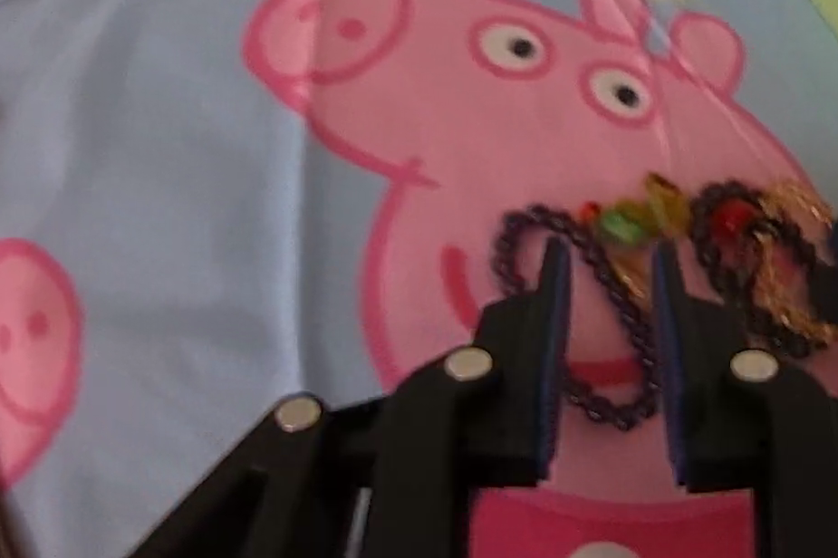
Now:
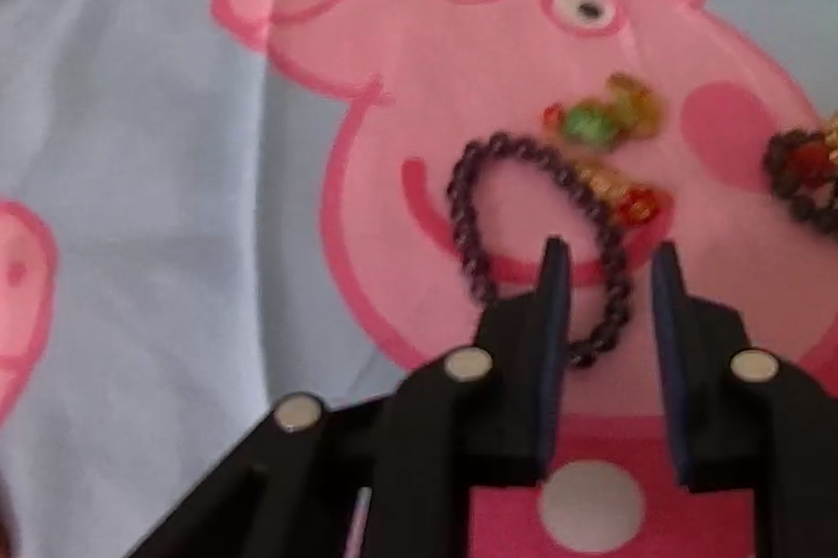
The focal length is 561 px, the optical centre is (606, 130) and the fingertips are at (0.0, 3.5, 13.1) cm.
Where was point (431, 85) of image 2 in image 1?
[471, 169]
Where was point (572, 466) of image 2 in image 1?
[587, 547]
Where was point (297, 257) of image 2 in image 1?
[338, 347]
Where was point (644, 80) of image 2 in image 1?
[676, 178]
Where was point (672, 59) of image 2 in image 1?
[703, 156]
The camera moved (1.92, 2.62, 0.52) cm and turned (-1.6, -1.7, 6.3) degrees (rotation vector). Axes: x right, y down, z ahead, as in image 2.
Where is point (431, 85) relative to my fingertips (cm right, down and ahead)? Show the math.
In image 1: (471, 169)
Lens distortion: small
With the camera's turn undone = (471, 169) rotated by (1.6, 1.7, -6.3) degrees = (493, 167)
Disparity in y = 167 - 85 = 82 px
Pixels from centre = 167 - 130 = 37 px
Depth = (focal length * move down - pixels from centre * move ahead) / disparity = (561 * 2.62 - 37 * 0.52) / 82 = (1469.82 - 19.24) / 82 = 1450.58 / 82 = 17.7 cm
Right of the camera: about -5.7 cm
Down from the camera: about -1.5 cm
Offset = (right, down, depth) - fingertips = (-5.7, -1.5, 17.7) - (0.0, 3.5, 13.1) = (-5.7, -5.0, 4.6) cm
Between the fingers? no
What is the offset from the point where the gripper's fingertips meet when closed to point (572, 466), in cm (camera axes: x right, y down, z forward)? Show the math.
In image 1: (587, 547)
Lens distortion: too large to triangulate
Depth by eye: about 11.3 cm
Right of the camera: about -0.8 cm
Down from the camera: about 7.8 cm
Offset = (right, down, depth) - fingertips = (-0.8, 7.8, 11.3) - (0.0, 3.5, 13.1) = (-0.8, 4.3, -1.8) cm
Between the fingers? no
